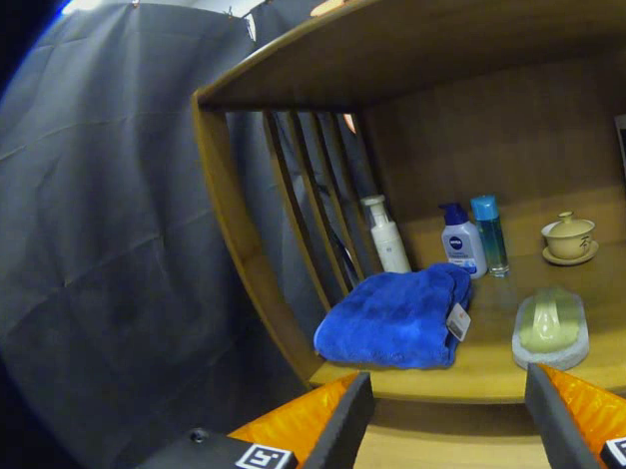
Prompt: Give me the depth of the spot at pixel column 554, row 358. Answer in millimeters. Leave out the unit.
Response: 199

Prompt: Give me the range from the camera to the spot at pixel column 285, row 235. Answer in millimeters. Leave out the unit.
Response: 1082

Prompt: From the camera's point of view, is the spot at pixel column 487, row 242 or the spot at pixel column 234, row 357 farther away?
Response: spot at pixel column 234, row 357

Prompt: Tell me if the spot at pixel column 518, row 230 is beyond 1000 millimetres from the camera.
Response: no

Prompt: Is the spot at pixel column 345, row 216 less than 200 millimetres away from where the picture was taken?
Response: no

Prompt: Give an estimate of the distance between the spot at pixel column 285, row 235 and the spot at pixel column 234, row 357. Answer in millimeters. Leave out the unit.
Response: 469

